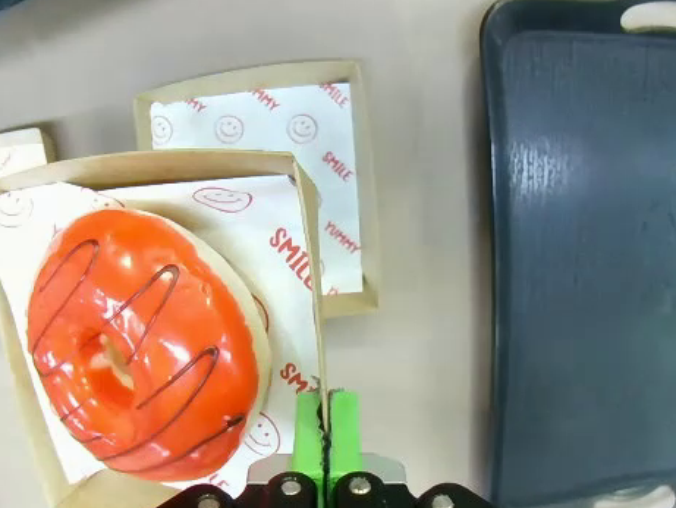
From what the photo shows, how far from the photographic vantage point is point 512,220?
32.1 cm

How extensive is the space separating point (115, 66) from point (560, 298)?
0.327 metres

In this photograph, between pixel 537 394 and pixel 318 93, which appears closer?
pixel 318 93

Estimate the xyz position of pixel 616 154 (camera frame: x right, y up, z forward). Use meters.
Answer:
(0.180, 0.065, 0.308)

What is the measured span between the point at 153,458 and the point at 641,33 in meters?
0.356

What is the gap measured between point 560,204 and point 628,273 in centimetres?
7.2

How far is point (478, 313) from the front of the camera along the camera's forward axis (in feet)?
1.130

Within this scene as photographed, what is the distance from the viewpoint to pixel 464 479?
14.89 inches

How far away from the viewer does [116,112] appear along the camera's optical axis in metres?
0.315

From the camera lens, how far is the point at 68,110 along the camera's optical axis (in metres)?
0.314

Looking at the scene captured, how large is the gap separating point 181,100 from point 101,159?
16.9 cm

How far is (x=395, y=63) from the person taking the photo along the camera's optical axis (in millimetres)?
306

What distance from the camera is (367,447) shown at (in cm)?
37.1

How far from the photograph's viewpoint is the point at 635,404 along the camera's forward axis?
1.154 ft

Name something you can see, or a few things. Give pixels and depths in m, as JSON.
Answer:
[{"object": "box", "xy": [34, 423], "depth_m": 0.175}, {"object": "red donut", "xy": [141, 342], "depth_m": 0.130}]

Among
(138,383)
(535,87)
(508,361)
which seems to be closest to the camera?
(138,383)

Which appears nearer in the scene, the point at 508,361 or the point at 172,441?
the point at 172,441

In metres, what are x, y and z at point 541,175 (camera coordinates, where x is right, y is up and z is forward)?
(0.127, 0.050, 0.313)
